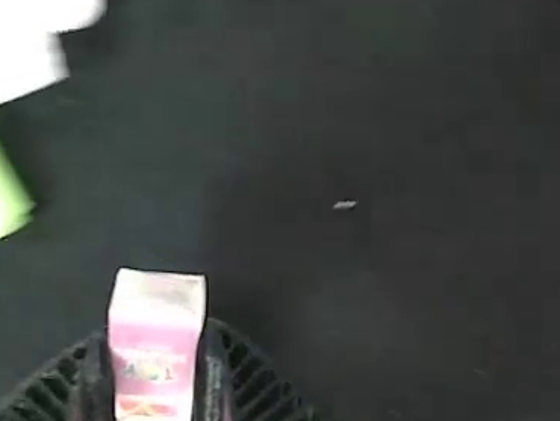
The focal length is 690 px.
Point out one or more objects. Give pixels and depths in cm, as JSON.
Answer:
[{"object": "small pink-and-white eraser", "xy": [147, 409], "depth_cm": 12.6}]

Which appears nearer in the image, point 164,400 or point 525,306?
point 164,400

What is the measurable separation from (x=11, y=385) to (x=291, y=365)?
0.231ft

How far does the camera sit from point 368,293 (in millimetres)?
166

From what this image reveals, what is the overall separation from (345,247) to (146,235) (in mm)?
46

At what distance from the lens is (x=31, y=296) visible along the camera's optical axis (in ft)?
0.51

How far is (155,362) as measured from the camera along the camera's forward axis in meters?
0.12

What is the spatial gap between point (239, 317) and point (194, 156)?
4.1cm

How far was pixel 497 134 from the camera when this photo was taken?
0.16 metres

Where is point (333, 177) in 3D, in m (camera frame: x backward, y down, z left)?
(-0.157, -0.007, -0.012)

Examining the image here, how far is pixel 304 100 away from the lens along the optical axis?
15.1 cm

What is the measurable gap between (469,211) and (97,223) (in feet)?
0.28

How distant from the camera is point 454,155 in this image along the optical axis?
6.22 inches

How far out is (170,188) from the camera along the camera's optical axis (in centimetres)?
15.2

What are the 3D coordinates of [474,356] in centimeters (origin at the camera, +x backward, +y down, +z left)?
(-17.6, 3.6, -4.8)

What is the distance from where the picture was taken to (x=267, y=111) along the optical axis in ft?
0.49
